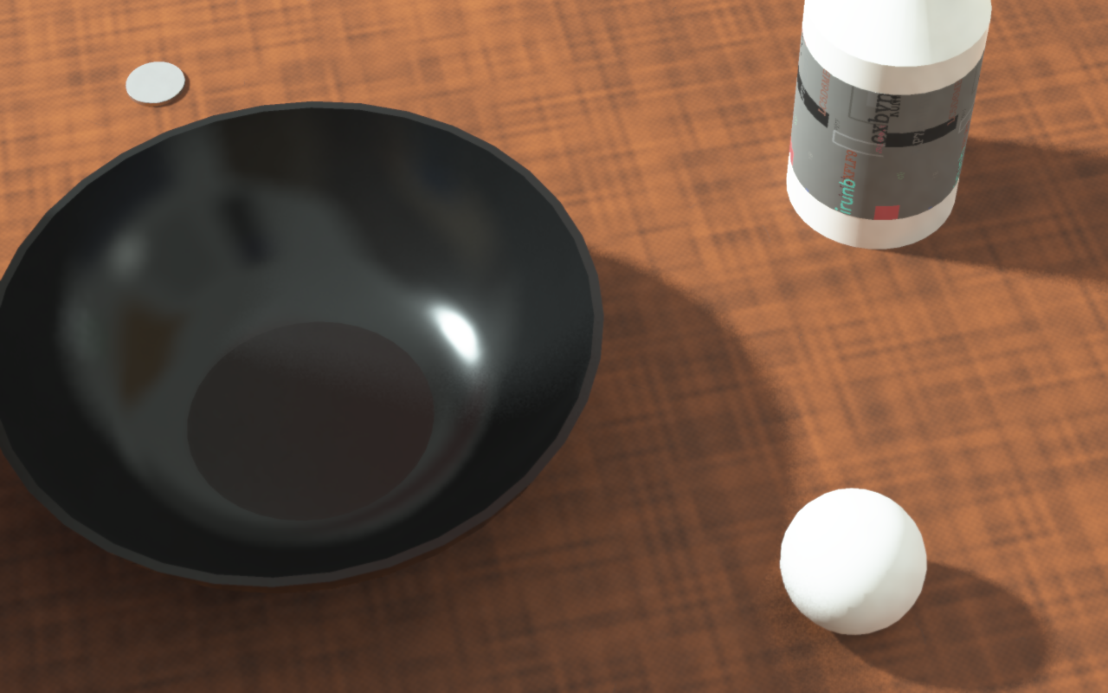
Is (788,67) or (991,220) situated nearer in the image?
(991,220)

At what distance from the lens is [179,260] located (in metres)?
0.706

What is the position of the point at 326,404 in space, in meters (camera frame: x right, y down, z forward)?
(-0.074, 0.019, 0.688)

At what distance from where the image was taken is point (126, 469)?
664 mm

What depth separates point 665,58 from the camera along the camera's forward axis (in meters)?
0.791

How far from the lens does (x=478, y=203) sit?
0.698 m

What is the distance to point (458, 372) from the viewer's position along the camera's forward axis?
69.4cm

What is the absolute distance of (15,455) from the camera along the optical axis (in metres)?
0.617

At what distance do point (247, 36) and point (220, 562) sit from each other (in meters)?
0.247

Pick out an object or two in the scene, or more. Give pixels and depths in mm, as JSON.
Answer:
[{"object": "coin", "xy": [155, 84], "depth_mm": 784}]

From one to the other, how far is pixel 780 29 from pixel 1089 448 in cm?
21.3

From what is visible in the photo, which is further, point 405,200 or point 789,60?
point 789,60

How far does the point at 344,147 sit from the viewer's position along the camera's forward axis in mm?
709

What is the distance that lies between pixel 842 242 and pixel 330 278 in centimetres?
17.6

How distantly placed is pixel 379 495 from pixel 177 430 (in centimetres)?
7.1

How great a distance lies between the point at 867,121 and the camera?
0.685 metres

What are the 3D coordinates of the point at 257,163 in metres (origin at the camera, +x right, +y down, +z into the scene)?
(-0.099, -0.061, 0.710)
